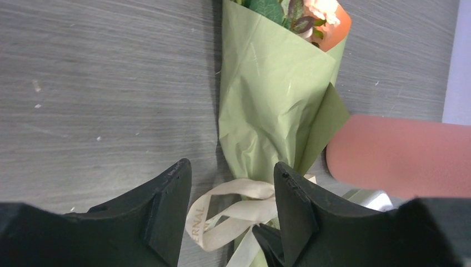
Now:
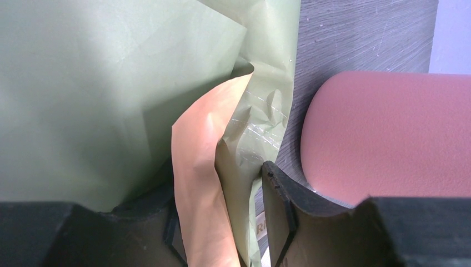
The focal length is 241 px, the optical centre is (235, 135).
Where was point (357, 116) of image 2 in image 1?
[357, 128]
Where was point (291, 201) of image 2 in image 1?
on the gripper
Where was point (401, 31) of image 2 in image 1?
[407, 115]
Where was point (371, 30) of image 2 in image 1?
[381, 105]
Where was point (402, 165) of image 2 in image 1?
[373, 148]
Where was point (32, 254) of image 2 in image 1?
on the gripper
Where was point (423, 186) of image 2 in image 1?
[381, 157]
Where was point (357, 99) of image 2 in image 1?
[359, 122]
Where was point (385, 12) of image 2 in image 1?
[393, 99]
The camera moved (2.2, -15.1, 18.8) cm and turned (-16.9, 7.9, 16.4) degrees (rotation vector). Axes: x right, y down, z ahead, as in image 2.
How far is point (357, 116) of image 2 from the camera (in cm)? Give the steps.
Same point in image 1: (357, 128)
Lens distortion: small
Without the rotation = (357, 128) rotated by (16.9, -7.9, -16.4) degrees = (308, 27)
Shift in y = 27 - 116 = -89 px
Pixels from centre = 27 - 135 = -108 px
Depth = (focal length × move down - pixels from centre × move ahead) / shift = (241 × (-15.1) - (-108) × 18.8) / (-89) = (-3639.1 - (-2030.4)) / (-89) = -1608.7 / (-89) = 18.1 cm
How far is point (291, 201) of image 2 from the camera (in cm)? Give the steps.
Same point in image 1: it moves with the camera, so can't triangulate
Estimated depth ≈ 7.8 cm
